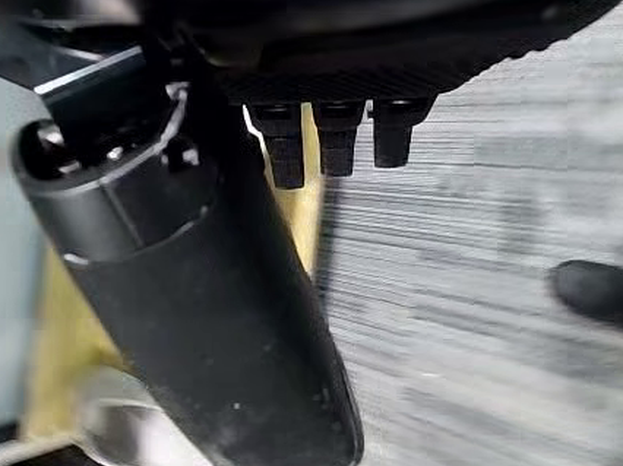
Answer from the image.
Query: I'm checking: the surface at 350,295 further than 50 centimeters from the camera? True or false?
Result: True
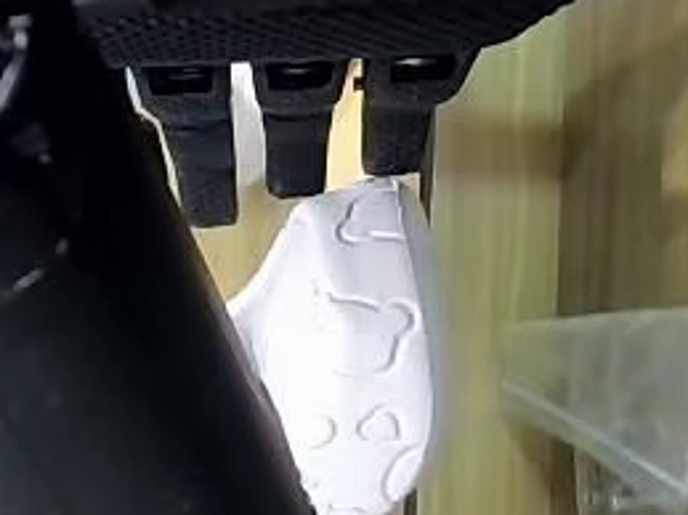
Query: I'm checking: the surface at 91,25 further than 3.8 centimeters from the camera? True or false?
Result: True
